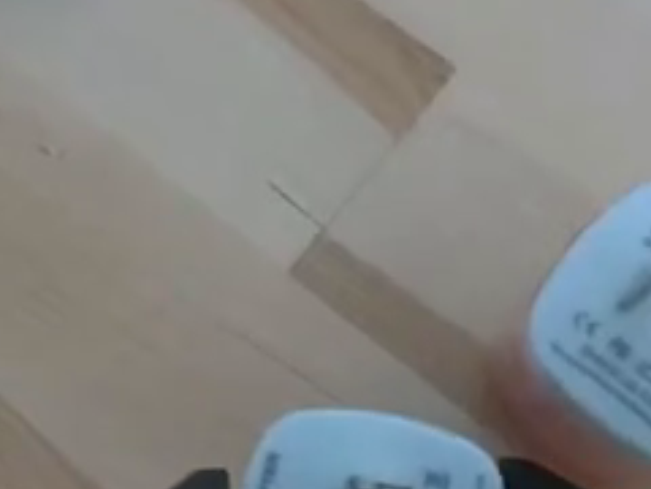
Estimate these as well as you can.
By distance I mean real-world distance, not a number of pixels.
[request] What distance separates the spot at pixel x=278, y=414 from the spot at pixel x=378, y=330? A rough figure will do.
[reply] 2 centimetres
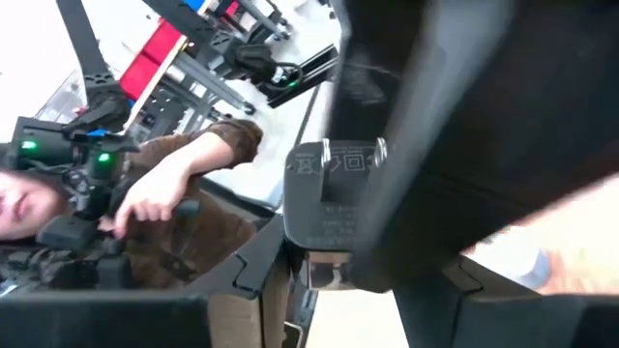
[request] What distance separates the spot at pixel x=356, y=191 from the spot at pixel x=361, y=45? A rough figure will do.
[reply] 4 centimetres
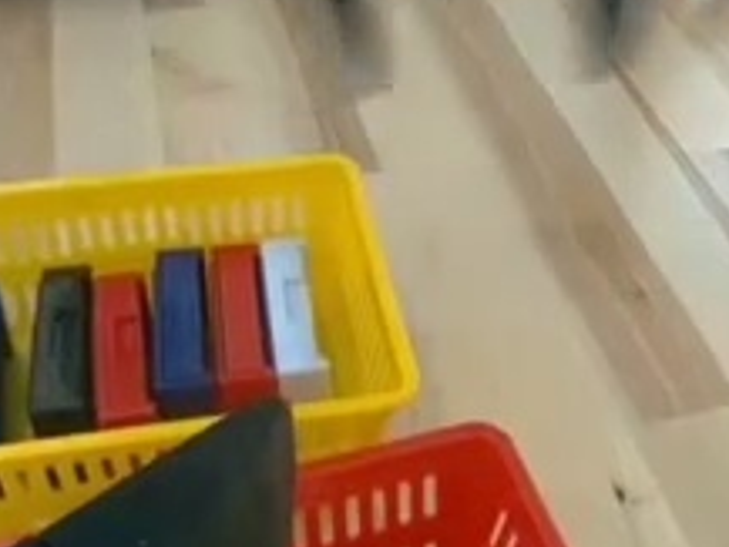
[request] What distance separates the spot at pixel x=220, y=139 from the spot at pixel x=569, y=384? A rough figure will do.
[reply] 20 centimetres
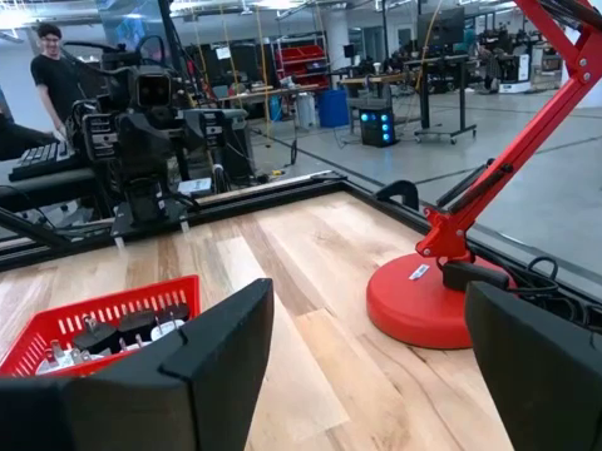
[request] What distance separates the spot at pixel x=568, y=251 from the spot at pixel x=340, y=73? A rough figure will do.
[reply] 335 centimetres
